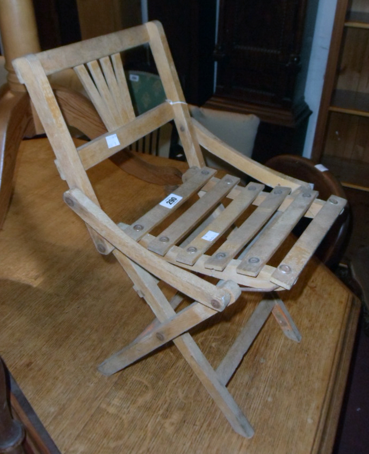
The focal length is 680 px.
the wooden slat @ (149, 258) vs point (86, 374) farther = point (86, 374)
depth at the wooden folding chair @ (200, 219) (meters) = 1.032
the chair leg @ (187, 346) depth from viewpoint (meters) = 0.952
